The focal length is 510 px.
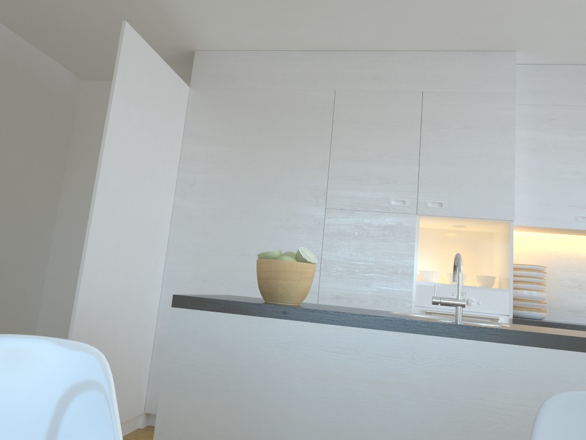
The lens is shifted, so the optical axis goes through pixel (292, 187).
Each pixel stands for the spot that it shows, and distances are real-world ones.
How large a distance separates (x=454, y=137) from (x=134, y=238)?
2.16 m

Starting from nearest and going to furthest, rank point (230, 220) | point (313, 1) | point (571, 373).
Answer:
point (571, 373) < point (313, 1) < point (230, 220)

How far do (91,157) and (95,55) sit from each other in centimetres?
92

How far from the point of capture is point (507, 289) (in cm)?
314

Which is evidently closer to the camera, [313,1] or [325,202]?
[313,1]

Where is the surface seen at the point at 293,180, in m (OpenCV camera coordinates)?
(0.00, -0.05, 3.51)

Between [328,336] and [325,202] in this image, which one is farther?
[325,202]

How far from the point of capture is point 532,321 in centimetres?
305

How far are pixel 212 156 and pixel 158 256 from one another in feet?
2.61

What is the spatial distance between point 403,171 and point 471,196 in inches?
18.0

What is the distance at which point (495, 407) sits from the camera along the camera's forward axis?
1.39 metres

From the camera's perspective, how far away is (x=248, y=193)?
355 centimetres

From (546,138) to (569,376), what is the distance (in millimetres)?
2446

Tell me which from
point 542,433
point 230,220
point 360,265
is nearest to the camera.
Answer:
point 542,433

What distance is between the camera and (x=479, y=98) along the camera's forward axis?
11.1 feet

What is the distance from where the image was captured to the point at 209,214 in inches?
141

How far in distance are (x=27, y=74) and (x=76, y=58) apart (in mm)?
407

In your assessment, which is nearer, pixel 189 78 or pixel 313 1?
pixel 313 1

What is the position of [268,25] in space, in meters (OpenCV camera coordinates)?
(-0.16, -1.09, 3.39)

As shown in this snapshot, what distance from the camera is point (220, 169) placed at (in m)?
3.63

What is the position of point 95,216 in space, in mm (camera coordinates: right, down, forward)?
(-1051, 154, 2701)

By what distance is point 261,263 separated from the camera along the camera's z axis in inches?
66.6

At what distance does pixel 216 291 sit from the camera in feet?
11.3
